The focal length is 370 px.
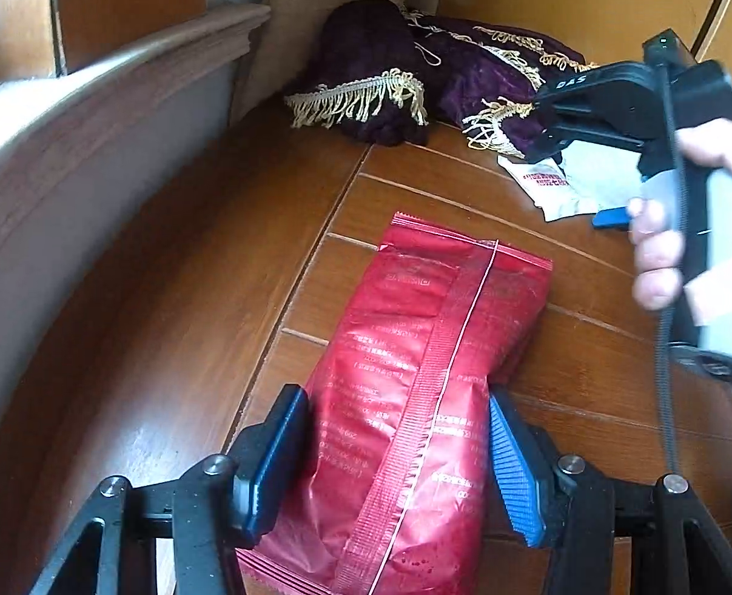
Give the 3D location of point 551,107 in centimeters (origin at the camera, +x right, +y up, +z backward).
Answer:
(11.0, 11.5, -18.4)

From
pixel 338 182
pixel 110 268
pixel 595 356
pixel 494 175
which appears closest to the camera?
pixel 110 268

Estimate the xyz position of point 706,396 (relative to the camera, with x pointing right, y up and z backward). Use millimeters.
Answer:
(240, -72, -176)

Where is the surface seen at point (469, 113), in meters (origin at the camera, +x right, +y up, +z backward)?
(0.088, 0.161, -0.289)

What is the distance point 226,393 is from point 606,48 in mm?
618

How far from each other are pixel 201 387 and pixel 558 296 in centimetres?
19.5

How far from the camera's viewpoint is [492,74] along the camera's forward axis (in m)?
0.281

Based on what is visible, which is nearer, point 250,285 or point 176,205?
point 250,285

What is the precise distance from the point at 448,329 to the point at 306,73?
0.246m

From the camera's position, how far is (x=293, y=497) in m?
0.094

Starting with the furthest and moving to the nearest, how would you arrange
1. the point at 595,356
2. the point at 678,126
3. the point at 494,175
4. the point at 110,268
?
the point at 494,175 → the point at 595,356 → the point at 110,268 → the point at 678,126

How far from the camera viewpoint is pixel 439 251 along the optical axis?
0.519 ft

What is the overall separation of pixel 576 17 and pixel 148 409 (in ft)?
2.056

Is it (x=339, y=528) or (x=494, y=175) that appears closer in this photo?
(x=339, y=528)

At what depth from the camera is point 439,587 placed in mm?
75

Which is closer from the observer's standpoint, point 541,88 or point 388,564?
point 388,564

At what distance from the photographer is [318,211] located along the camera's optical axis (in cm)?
20.7

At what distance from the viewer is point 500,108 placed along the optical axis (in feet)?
0.925

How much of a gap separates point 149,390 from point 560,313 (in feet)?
0.690

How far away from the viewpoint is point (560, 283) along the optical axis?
0.686 feet

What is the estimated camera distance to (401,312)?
13.2 centimetres

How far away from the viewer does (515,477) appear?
0.078 metres

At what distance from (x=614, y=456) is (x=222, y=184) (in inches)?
10.40
